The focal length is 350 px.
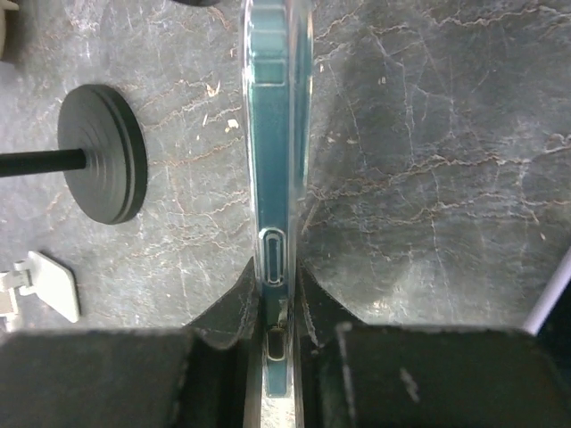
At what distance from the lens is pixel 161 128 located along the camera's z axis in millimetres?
240

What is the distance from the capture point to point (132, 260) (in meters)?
0.30

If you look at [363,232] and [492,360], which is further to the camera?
[363,232]

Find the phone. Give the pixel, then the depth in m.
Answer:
(278,133), 0.076 m

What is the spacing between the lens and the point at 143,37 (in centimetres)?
23.0

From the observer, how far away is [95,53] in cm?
26.7

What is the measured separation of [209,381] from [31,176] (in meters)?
0.47

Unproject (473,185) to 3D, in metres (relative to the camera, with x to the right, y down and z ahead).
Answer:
(0.073, -0.011, 0.134)

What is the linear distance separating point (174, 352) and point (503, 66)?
140mm

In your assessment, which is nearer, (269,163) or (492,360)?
(492,360)

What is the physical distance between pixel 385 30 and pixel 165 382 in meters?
0.15

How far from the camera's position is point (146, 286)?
0.978 feet

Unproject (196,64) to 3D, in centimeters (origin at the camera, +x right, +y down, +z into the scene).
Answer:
(-5.2, -8.9, 20.7)

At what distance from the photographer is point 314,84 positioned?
0.16 m

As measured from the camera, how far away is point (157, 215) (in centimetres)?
26.5

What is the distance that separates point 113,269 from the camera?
328 millimetres

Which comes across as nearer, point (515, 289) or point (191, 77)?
point (515, 289)

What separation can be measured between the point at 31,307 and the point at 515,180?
2.024 feet
